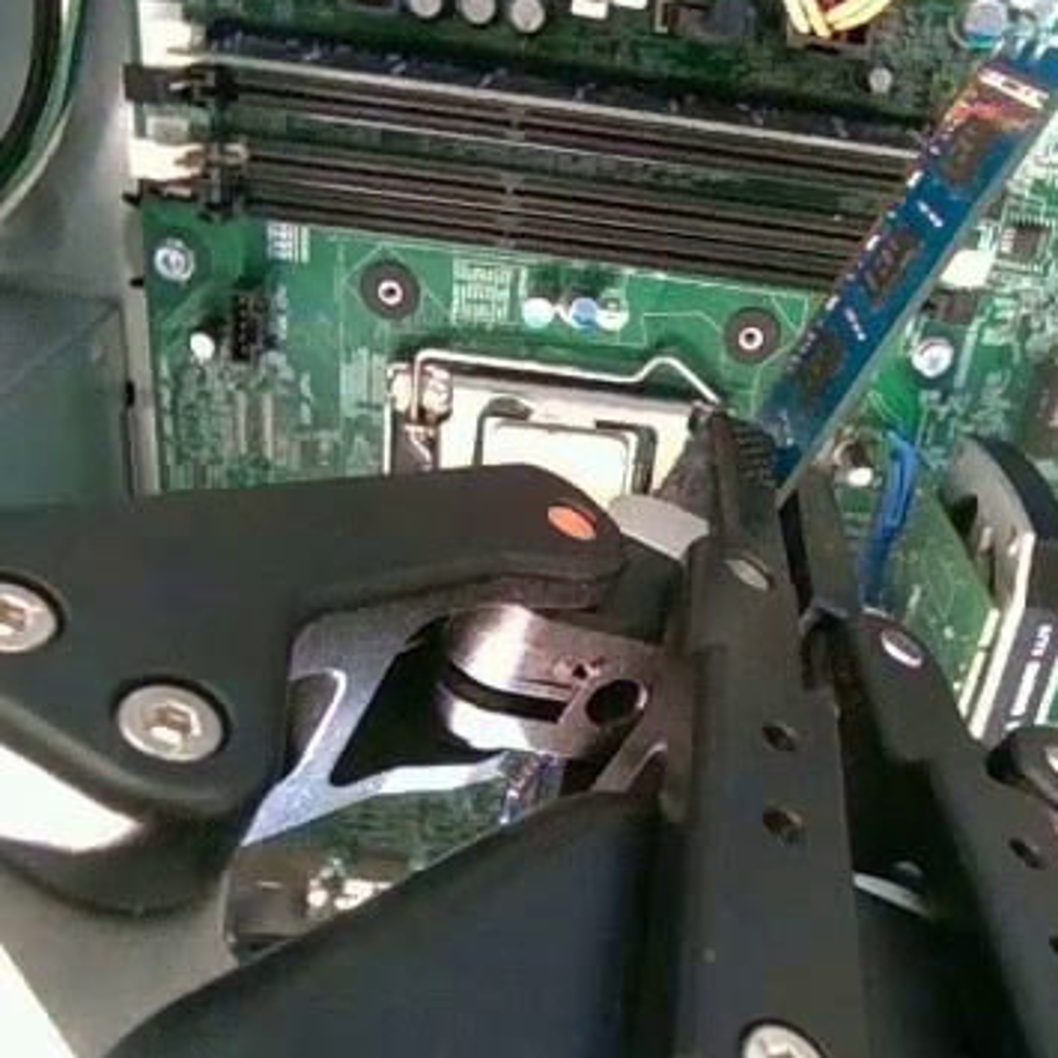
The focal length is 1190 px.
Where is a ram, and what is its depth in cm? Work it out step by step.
Position in the image: (925, 239)
Opposite edges: (781, 452), (1039, 51)
Span in the image = √((1039 − 781)² + (452 − 51)²) = 477 px
True span ≈ 6.1 cm
Distance = focal length × true span / span in the image = 1190 × 6.1 / 477 = 15.2 cm
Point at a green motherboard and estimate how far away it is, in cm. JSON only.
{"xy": [612, 320], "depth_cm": 24.5}
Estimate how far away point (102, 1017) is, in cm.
6.7
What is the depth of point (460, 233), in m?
0.231
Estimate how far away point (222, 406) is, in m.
0.254
